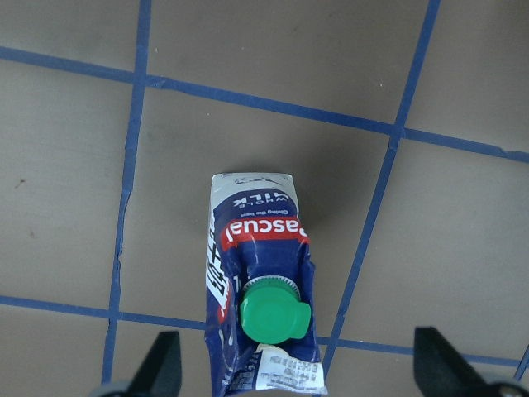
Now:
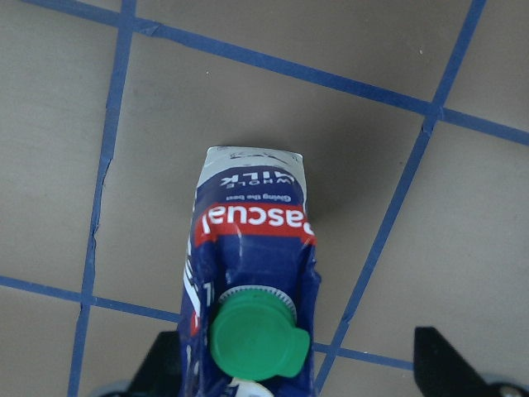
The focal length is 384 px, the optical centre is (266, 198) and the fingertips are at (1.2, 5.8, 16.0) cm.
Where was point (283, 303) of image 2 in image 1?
[290, 286]
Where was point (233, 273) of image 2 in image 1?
[252, 268]
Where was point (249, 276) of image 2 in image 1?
[263, 269]
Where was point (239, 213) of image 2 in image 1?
[252, 225]
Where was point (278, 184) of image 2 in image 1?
[277, 201]
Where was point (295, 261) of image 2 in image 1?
[295, 256]
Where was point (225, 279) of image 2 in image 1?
[246, 273]
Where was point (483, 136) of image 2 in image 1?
[439, 147]
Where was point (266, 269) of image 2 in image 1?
[275, 263]
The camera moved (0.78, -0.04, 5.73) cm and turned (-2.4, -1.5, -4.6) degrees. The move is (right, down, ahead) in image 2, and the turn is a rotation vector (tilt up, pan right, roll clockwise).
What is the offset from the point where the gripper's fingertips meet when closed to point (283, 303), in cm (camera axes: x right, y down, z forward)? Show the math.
Match in image 1: (290, 286)
Lens distortion: small
Without the rotation = (290, 286) rotated by (2.4, 1.5, 4.6) degrees = (293, 271)
Shift in y = 271 - 303 = -32 px
Pixels from centre = 271 - 198 = 73 px
Depth = (focal length * move down - pixels from centre * move ahead) / shift = (384 * (-0.04) - 73 * 5.73) / (-32) = (-15.36 - 418.29) / (-32) = -433.65 / (-32) = 13.6 cm
Right of the camera = (x - centre x) * depth / focal length = (283 - 266) * 13.6 / 384 = 0.6 cm
Down from the camera = (y - centre y) * depth / focal length = (303 - 198) * 13.6 / 384 = 3.7 cm
Offset = (right, down, depth) - fingertips = (0.6, 3.7, 13.6) - (1.2, 5.8, 16.0) = (-0.6, -2.1, -2.4) cm
If I closed now, would that point be between the fingertips? no
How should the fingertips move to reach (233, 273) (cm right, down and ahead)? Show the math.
Match in image 1: (252, 268)
Lens distortion: small
Without the rotation = (252, 268) rotated by (2.4, 1.5, 4.6) degrees = (257, 251)
Shift in x = 257 - 233 = 24 px
Pixels from centre = 257 - 266 = -9 px
Depth = (focal length * move right - pixels from centre * move ahead) / shift = (384 * 0.78 - (-9) * 5.73) / 24 = (299.52 - (-51.57)) / 24 = 351.09 / 24 = 14.6 cm
Right of the camera = (x - centre x) * depth / focal length = (233 - 266) * 14.6 / 384 = -1.3 cm
Down from the camera = (y - centre y) * depth / focal length = (273 - 198) * 14.6 / 384 = 2.9 cm
Offset = (right, down, depth) - fingertips = (-1.3, 2.9, 14.6) - (1.2, 5.8, 16.0) = (-2.5, -2.9, -1.4) cm
If I closed now, would that point be between the fingertips? no
